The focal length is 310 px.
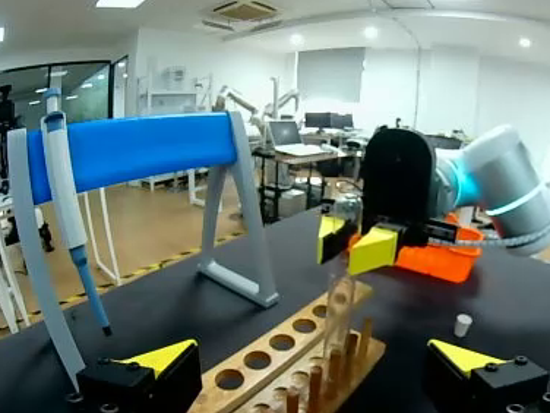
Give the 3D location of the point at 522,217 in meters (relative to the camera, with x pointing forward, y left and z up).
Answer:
(0.319, -0.328, -0.008)

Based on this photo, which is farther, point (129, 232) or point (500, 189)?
point (129, 232)

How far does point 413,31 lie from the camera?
146.81 inches

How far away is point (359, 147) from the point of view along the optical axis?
2.578 m

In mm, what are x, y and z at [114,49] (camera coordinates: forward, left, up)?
(4607, 2980, 2891)

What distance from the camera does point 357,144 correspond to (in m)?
2.591

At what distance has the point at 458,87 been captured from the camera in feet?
13.436

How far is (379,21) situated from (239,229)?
10.989 feet

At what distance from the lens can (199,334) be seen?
37.0 centimetres

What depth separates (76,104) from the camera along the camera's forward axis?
459.7cm

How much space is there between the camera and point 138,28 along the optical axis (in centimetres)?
399.0

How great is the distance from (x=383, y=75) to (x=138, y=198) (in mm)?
4540

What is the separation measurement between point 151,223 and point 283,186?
1.409 m

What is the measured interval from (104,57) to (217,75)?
224.4cm

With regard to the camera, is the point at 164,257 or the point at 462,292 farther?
the point at 164,257

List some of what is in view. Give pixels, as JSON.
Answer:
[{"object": "rack", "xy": [281, 400]}]

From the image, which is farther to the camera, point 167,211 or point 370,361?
point 167,211

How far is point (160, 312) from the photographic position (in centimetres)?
41.0
